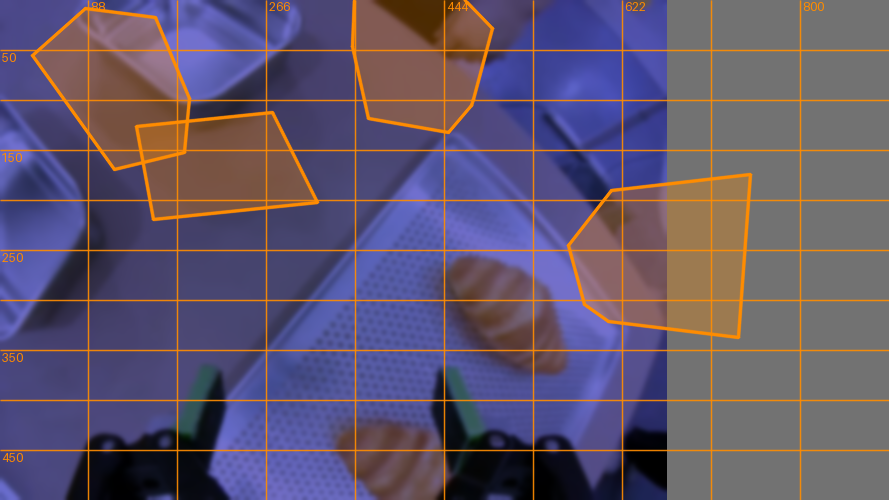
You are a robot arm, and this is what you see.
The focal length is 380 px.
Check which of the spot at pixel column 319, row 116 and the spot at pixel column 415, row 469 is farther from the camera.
spot at pixel column 319, row 116
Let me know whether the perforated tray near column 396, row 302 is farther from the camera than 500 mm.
No
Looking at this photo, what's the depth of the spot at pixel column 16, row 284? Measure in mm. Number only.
227
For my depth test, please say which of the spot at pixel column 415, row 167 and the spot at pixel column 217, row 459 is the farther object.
spot at pixel column 415, row 167
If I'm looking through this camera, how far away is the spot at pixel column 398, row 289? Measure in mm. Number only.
292
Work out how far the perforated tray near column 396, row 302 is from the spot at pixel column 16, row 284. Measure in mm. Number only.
314
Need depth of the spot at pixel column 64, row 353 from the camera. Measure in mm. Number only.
234
